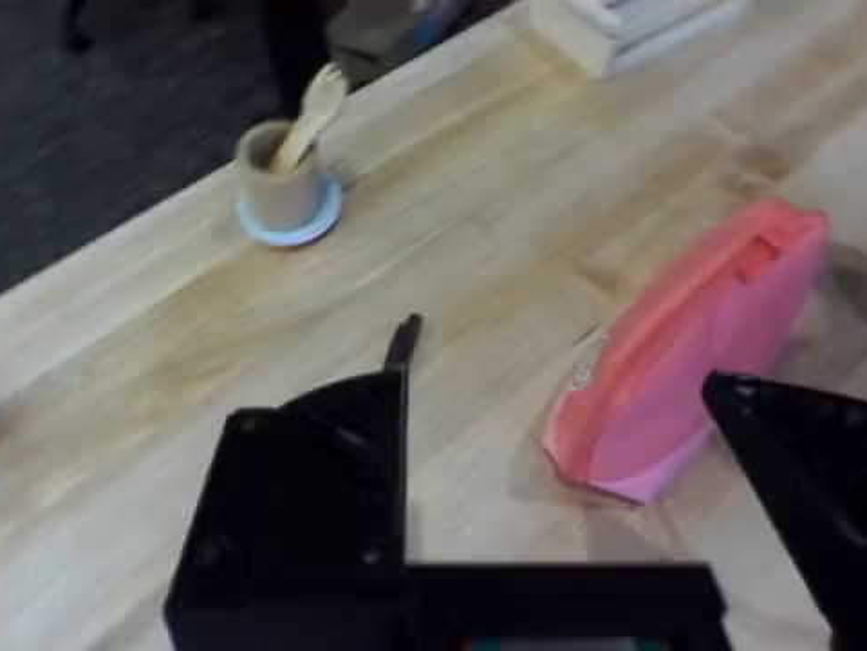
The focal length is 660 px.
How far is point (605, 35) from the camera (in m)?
0.562
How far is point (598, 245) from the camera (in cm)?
50.6
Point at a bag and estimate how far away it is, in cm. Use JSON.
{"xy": [685, 353], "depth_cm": 36.4}
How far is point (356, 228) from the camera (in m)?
0.525
